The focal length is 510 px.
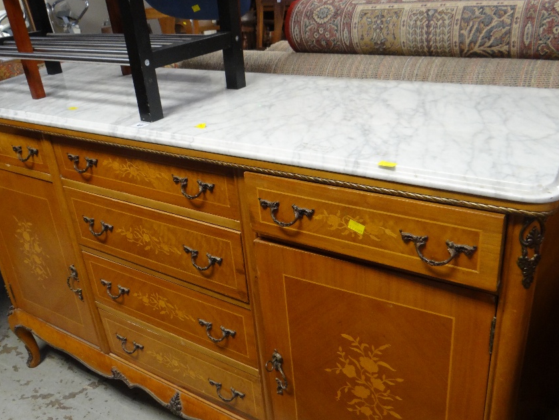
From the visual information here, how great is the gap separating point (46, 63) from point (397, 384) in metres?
1.49

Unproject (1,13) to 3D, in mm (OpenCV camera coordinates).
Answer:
(-2598, -1841, 4787)

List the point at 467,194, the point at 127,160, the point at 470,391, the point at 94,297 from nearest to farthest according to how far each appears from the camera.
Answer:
the point at 467,194, the point at 470,391, the point at 127,160, the point at 94,297

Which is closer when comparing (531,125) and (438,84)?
(531,125)

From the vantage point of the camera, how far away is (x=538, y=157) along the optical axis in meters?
0.73

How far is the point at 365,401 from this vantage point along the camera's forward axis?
0.95 m

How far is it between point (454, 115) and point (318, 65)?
0.65 metres

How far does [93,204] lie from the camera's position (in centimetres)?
124

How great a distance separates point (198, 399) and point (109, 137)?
69cm

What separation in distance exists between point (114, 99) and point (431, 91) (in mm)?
763

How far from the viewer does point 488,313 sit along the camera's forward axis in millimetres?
749

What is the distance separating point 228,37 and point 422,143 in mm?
629

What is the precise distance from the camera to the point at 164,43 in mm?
1287

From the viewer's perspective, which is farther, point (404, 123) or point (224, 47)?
point (224, 47)

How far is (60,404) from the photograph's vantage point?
5.39ft

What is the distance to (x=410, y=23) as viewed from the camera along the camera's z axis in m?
1.40

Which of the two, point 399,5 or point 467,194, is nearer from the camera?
point 467,194

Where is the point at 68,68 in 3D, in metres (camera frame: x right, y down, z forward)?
(-0.72, -0.48, 1.75)

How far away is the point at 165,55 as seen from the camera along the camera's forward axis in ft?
3.60

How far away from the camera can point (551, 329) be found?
0.90 metres

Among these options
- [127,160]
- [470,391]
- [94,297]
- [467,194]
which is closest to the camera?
[467,194]

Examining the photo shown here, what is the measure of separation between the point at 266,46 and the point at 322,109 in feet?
15.0

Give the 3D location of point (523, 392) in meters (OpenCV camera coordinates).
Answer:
(0.41, 0.31, 0.87)
